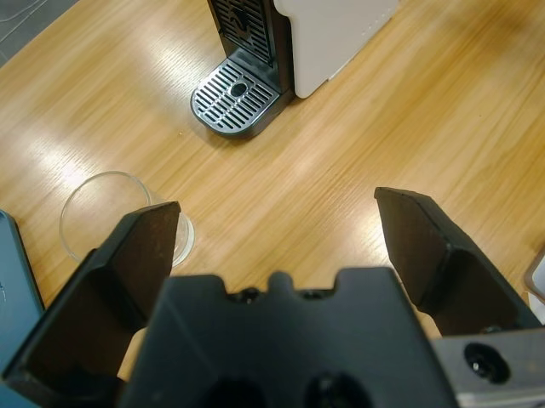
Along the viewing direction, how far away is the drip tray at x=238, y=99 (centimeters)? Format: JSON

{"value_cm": 27.0}

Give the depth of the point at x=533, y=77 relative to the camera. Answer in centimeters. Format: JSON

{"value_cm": 26.9}

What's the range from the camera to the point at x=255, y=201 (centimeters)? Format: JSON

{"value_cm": 26.4}

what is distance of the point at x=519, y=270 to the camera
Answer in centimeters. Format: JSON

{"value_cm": 22.1}

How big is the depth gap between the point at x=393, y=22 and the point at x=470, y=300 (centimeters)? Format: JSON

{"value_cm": 23.7}

